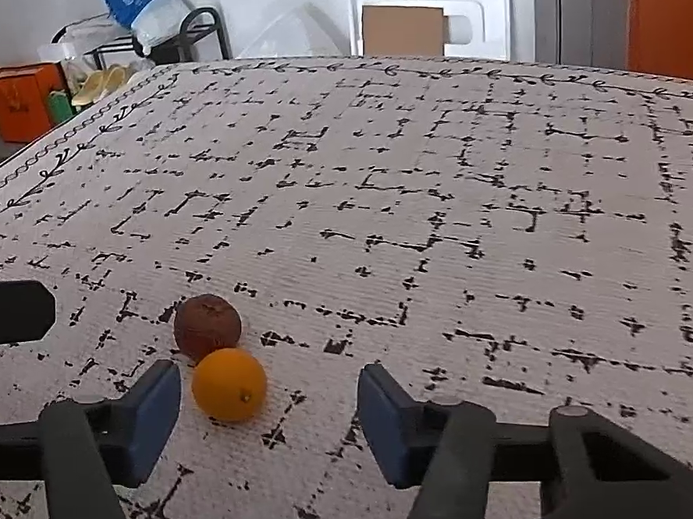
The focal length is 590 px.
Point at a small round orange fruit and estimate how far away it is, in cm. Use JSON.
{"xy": [231, 383], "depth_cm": 18.0}
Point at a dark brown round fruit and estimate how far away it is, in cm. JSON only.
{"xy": [204, 326], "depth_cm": 20.6}
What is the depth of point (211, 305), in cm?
21.1
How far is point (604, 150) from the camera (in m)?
0.275
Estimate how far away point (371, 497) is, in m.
0.155
